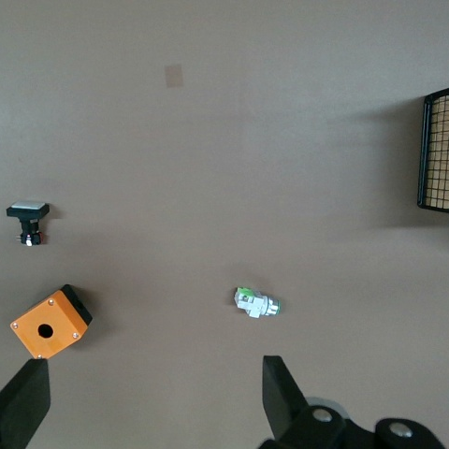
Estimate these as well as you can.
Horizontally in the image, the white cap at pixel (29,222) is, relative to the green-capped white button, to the left.
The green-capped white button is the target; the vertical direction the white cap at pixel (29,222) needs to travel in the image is down.
